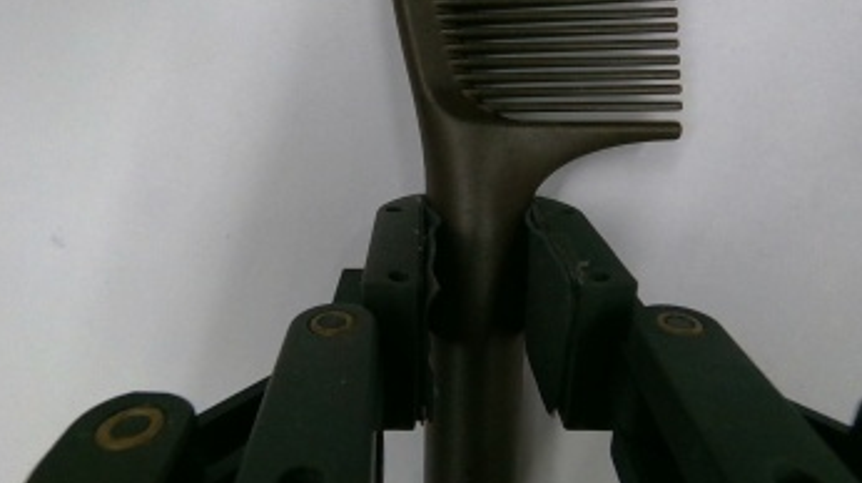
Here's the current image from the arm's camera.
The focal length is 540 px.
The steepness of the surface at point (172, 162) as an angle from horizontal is 0°.
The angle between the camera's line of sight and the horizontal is 77°.
